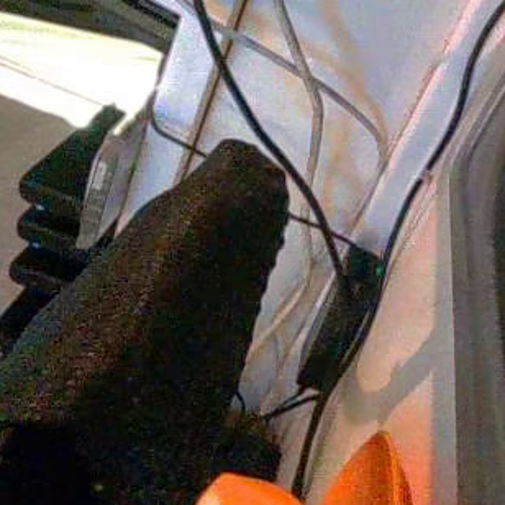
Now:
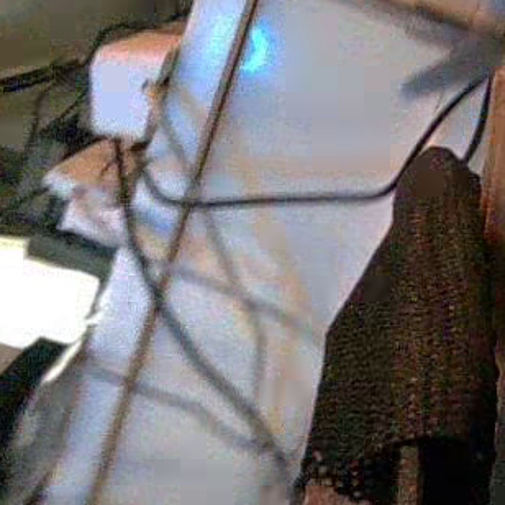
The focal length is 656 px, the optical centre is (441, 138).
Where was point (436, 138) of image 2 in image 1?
out of view
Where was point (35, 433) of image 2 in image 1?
[104, 180]
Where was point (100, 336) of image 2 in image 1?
[164, 100]
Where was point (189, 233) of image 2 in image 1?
[253, 8]
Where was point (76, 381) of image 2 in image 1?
[141, 139]
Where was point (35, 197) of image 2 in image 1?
out of view
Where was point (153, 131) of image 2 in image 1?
out of view
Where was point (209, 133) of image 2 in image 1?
out of view
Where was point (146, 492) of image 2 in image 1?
hidden
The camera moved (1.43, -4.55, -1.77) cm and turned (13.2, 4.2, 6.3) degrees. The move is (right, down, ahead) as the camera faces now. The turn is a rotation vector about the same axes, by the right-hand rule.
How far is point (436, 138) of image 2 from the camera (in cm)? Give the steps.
Match in image 1: out of view, so can't triangulate
Depth by eye ≈ 52.2 cm
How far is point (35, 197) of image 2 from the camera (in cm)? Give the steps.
Match in image 1: out of view, so can't triangulate
Depth by eye ≈ 55.7 cm
